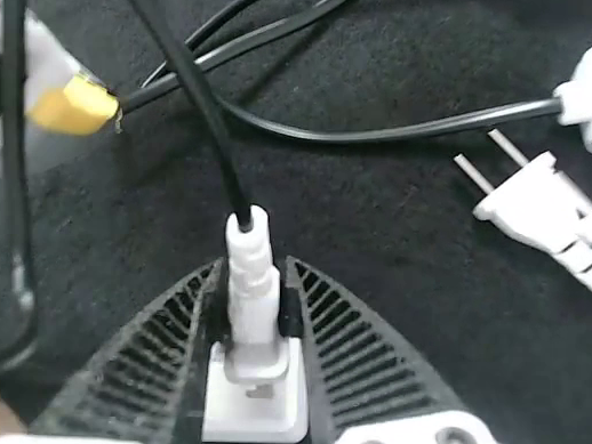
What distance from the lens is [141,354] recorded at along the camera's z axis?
9.6cm

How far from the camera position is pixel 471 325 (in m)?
0.146

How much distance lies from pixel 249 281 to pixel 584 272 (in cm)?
8.9

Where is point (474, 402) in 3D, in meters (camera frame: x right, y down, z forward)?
(0.047, 0.048, 0.140)

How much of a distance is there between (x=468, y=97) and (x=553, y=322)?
7.3 cm

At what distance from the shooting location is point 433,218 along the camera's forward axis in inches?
6.20

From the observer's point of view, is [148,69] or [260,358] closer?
[260,358]

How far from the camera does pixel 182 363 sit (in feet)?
0.312

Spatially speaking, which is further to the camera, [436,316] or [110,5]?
[110,5]

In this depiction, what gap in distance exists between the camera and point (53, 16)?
221mm

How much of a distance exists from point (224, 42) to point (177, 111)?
3.2cm

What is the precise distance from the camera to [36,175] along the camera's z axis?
0.194 m

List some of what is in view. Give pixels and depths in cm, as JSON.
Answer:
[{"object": "loose two-prong plug", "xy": [534, 202], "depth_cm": 14.3}, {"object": "white plug", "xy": [250, 370], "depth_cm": 12.5}]

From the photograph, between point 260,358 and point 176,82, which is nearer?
point 260,358

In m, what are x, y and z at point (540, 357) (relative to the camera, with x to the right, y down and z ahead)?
(0.065, 0.036, 0.140)

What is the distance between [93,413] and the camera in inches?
3.27

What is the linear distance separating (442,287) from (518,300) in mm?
20

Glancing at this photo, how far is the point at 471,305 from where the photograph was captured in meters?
0.148
